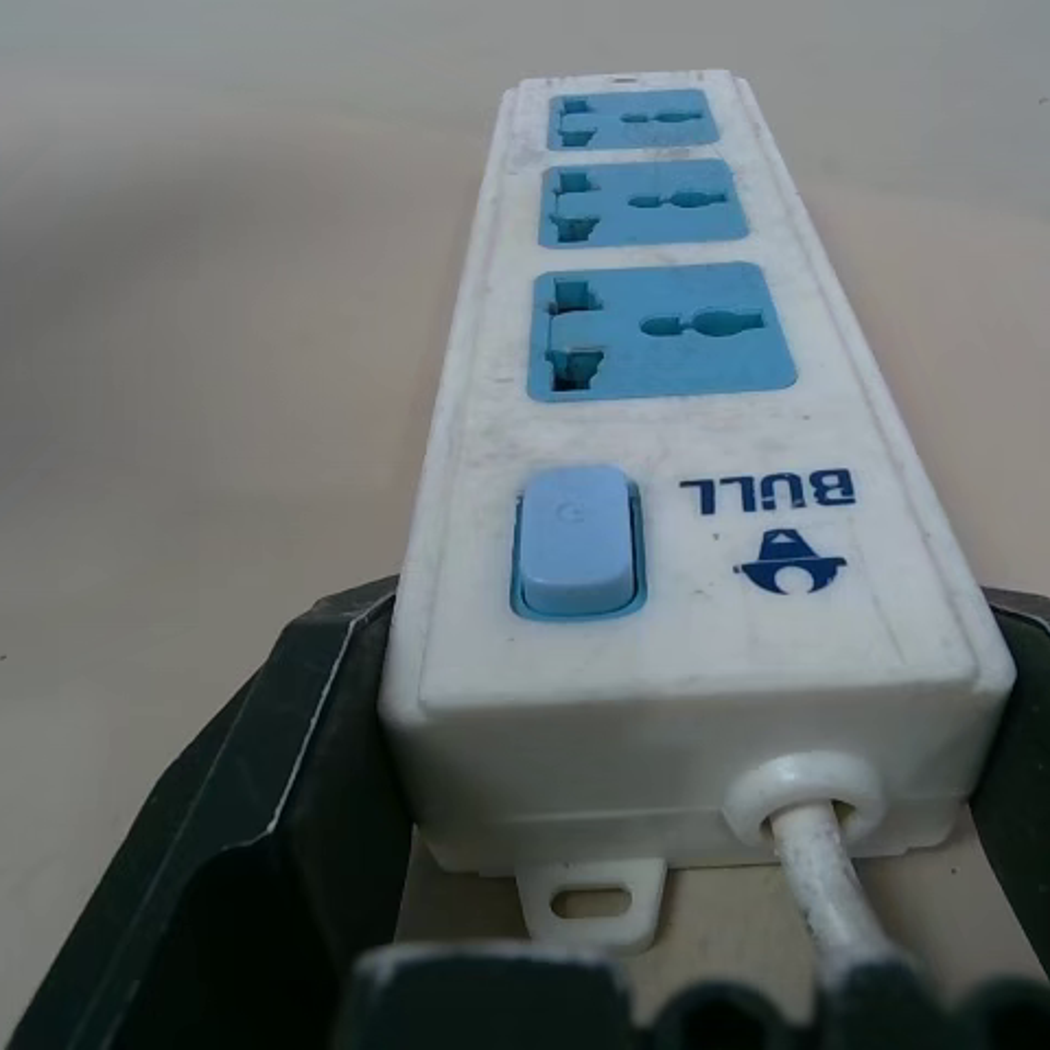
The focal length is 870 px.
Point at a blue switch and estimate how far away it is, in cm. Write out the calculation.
Pixel: (578, 545)
Edges: (517, 542), (635, 542)
Span in the image = 635 - 517 = 118 px
True span ≈ 1.1 cm
Depth = focal length * true span / span in the image = 870 * 1.1 / 118 = 8.1 cm
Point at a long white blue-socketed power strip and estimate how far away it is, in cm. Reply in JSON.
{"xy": [694, 617], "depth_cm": 7.7}
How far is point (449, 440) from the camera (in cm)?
9.8
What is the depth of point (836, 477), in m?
0.089
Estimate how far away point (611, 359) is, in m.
0.107
